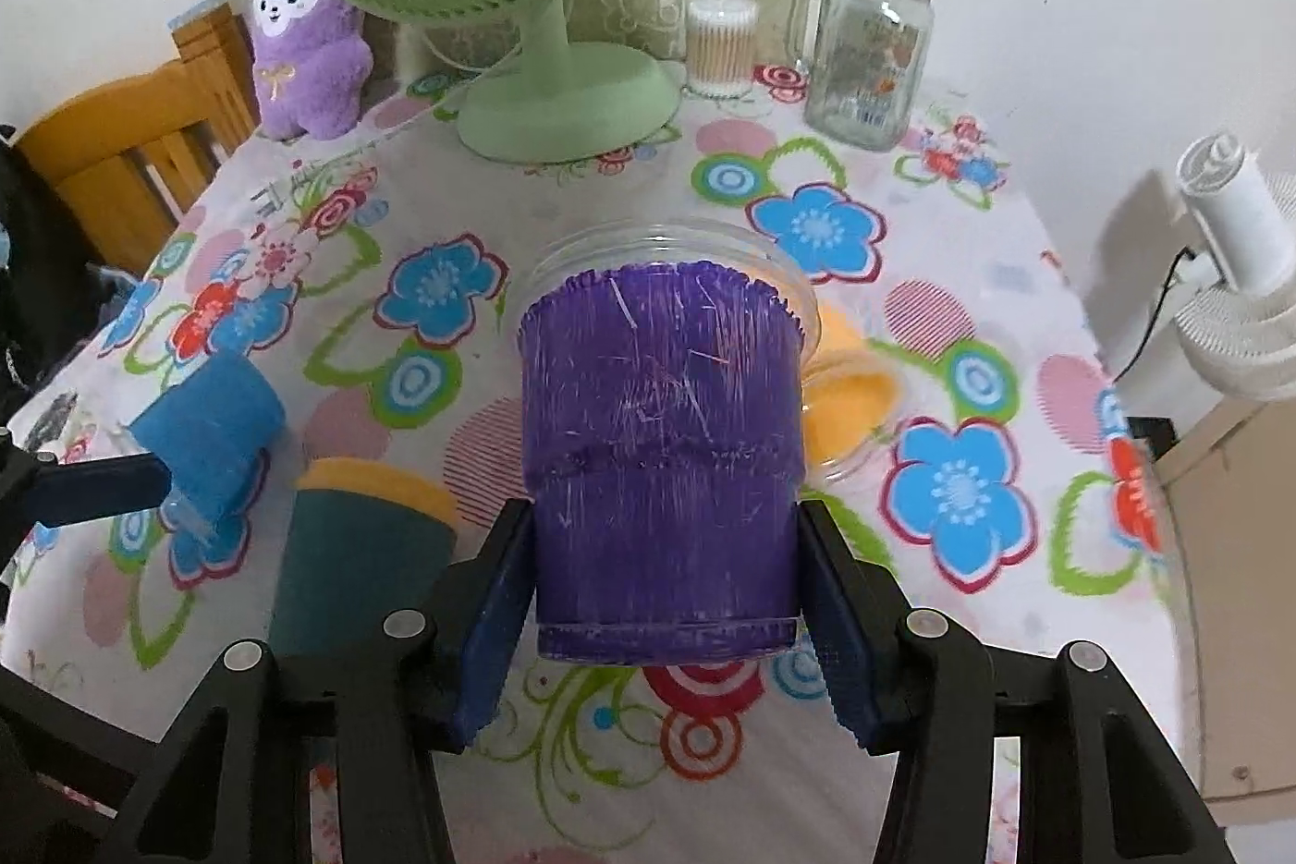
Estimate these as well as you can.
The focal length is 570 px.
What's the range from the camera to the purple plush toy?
around 35.2 cm
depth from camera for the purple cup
around 10.0 cm
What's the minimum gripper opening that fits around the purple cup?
around 5.3 cm
